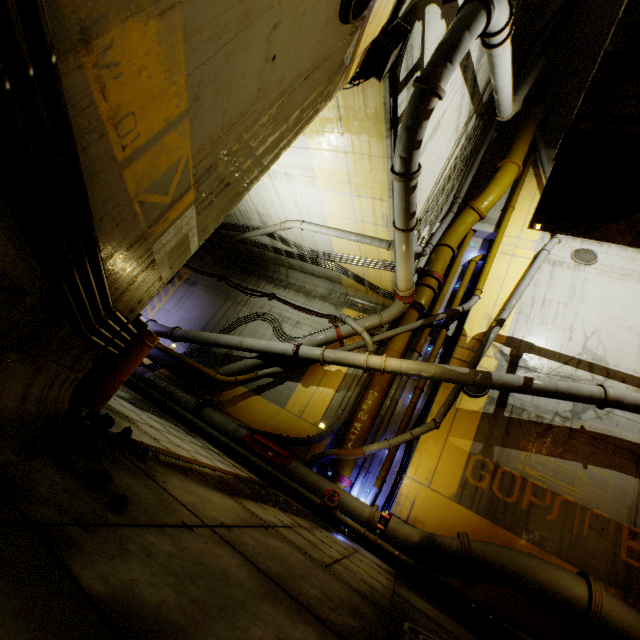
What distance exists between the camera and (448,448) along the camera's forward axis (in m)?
9.20

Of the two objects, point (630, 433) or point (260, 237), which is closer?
point (630, 433)

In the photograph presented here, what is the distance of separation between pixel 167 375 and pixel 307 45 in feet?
40.7

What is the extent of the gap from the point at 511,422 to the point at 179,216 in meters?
10.1

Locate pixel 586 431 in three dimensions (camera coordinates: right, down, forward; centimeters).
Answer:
(725, 304, 871)

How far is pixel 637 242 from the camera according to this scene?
7035 mm

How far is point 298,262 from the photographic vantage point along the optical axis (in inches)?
512

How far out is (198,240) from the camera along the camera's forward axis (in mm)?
3346

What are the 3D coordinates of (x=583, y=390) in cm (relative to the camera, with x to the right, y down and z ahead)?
(672, 180, 816)

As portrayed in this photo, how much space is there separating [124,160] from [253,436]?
347 inches

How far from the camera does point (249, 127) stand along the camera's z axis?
2.76m

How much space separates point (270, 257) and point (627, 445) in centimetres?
1302

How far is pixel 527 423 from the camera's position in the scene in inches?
359

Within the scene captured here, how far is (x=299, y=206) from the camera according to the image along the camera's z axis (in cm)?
1015

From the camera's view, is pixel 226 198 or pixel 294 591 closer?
pixel 294 591

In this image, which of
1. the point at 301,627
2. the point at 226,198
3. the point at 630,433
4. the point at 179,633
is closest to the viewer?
the point at 179,633

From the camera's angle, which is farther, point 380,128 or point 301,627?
point 380,128

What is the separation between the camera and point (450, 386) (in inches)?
398

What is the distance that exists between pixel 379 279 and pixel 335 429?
17.1ft

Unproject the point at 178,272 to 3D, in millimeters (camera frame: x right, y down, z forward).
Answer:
(-7023, -2358, 15883)

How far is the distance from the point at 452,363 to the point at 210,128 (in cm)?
1011

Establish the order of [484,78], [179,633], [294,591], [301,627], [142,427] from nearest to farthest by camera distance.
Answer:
[179,633]
[301,627]
[294,591]
[142,427]
[484,78]

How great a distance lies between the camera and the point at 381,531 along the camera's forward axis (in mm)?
7191
